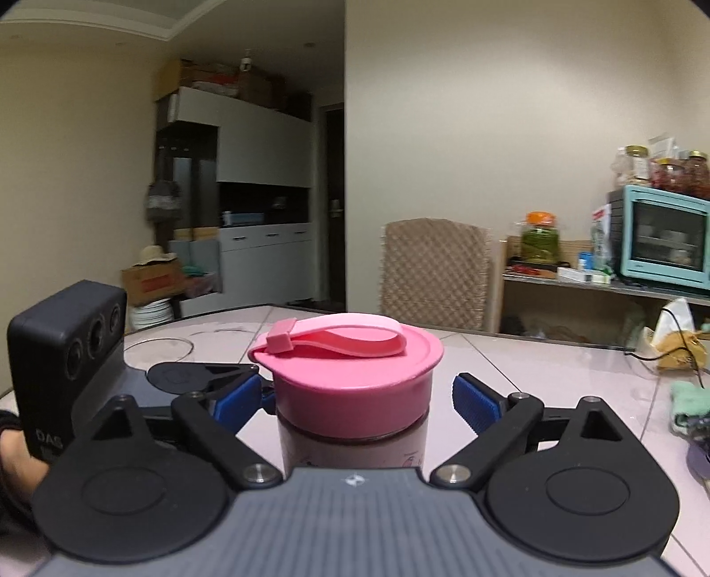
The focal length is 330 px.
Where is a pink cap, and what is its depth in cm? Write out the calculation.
Location: (351, 375)
Opposite edges: (274, 376), (431, 376)
Apparent size = 431 - 274 = 157 px
Real size: about 6.4 cm
Distance = focal length * real size / apparent size = 330 * 6.4 / 157 = 13.5 cm
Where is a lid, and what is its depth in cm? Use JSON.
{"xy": [538, 219], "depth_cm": 99.3}
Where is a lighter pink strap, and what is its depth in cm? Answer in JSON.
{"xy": [289, 333], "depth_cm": 14.5}
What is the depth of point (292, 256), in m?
2.964
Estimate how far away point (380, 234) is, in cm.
143.6
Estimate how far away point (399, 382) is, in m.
0.124
